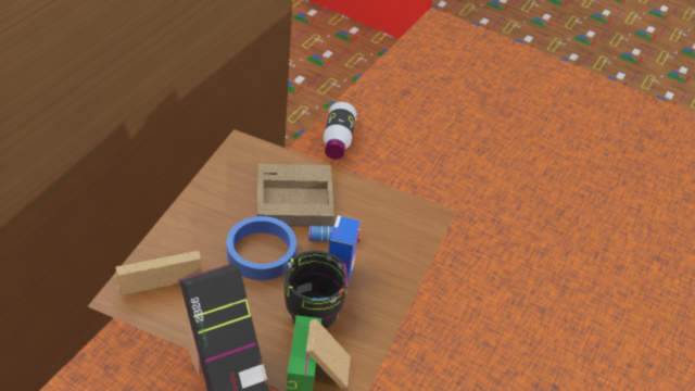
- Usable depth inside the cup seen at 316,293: 7 cm
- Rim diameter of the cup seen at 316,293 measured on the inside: 7 cm
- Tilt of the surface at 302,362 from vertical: 90°
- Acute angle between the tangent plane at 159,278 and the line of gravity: 0°
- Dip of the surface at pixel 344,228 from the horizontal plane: 0°
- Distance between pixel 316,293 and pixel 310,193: 18 cm
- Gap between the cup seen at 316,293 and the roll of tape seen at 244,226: 3 cm
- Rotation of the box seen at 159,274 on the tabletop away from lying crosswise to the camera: 19°
